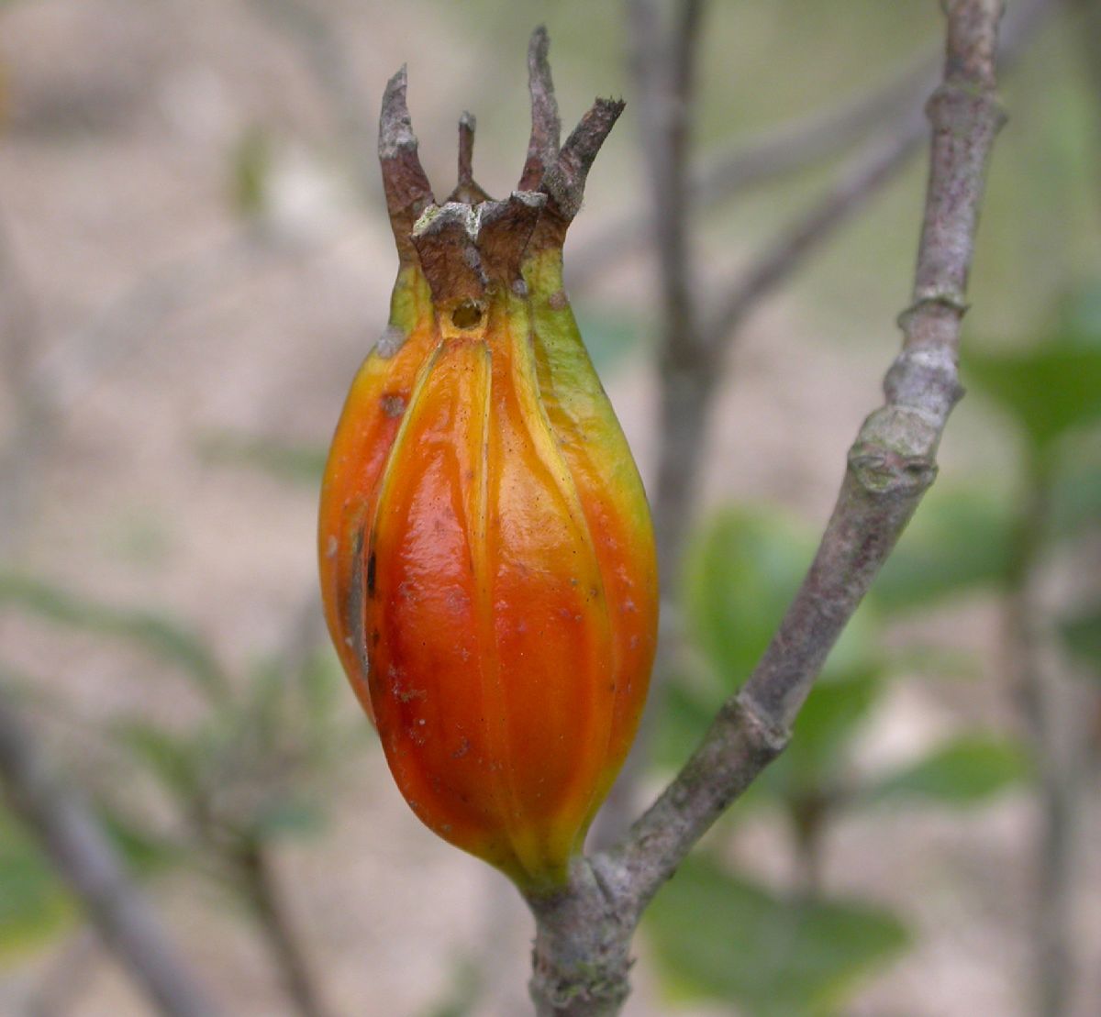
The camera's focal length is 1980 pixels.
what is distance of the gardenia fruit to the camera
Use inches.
3.8in

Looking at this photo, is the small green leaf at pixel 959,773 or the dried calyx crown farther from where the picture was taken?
the small green leaf

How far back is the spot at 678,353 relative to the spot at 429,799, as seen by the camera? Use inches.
2.2in

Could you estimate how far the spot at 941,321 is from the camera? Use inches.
4.1in

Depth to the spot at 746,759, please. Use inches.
3.9in

